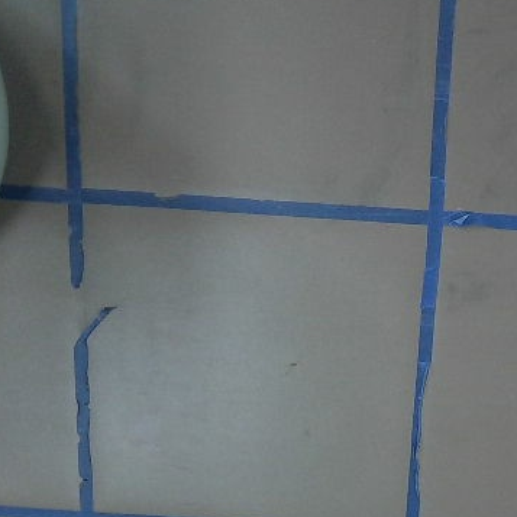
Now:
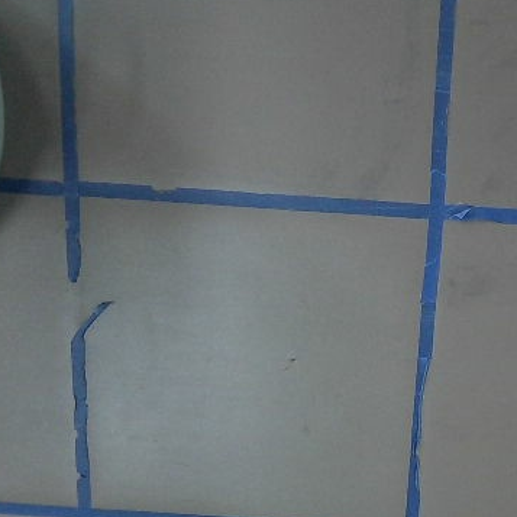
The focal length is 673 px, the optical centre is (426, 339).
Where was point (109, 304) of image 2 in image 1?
[111, 310]
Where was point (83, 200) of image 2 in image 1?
[86, 207]
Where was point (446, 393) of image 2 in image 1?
[446, 397]
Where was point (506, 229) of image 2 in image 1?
[504, 235]
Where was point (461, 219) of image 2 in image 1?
[460, 225]
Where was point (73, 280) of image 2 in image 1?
[75, 286]
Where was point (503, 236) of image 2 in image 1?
[501, 242]
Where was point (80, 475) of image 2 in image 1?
[82, 479]
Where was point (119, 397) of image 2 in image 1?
[121, 402]
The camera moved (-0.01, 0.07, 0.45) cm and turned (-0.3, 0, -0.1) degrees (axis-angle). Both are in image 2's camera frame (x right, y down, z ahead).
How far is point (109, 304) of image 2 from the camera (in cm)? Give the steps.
Same point in image 1: (111, 310)
Lens distortion: small
With the camera's turn undone = (111, 310) rotated by (0.3, 0, 0.1) degrees = (111, 306)
Disparity in x = 111 - 109 = 2 px, too small to triangulate
Depth by eye ≈ 46.0 cm
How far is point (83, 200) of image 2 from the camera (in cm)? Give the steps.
Same point in image 1: (86, 207)
Lens distortion: small
With the camera's turn undone = (86, 207) rotated by (0.3, 0, 0.1) degrees = (86, 203)
Disparity in x = 86 - 83 = 3 px, too small to triangulate
Depth by eye ≈ 44.4 cm
